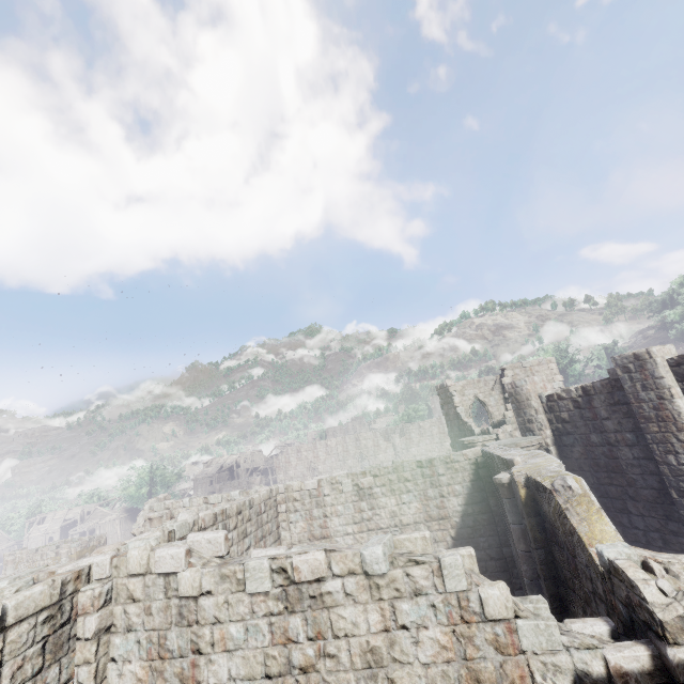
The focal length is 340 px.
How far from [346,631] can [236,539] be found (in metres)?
7.14

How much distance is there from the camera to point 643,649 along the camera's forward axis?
4504 millimetres

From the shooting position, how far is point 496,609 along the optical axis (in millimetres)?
4938

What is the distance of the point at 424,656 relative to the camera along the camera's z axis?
16.5ft

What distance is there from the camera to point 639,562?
17.3 feet

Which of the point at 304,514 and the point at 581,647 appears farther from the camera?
the point at 304,514

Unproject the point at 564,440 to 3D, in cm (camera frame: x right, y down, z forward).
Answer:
(934, 414, 1434)

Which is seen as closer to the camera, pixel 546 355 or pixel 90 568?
pixel 90 568

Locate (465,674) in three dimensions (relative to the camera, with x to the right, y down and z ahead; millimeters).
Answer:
(1755, 4734, 4863)

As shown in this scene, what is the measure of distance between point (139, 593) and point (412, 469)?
35.2 feet

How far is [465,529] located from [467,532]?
0.13 m

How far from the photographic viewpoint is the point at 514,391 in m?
16.0

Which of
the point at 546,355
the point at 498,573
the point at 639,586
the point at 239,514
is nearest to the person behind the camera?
the point at 639,586

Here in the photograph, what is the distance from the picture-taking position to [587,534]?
6777 mm

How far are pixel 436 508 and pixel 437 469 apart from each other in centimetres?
149

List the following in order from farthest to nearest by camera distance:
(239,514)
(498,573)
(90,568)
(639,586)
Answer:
(498,573) → (239,514) → (90,568) → (639,586)

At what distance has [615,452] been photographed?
12.6 m

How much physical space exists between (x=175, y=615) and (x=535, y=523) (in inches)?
326

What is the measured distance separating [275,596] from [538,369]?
22509 millimetres

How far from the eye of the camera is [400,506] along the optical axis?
46.7ft

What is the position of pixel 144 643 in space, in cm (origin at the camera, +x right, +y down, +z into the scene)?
(-334, 511, 579)

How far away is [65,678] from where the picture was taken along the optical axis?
5492 millimetres
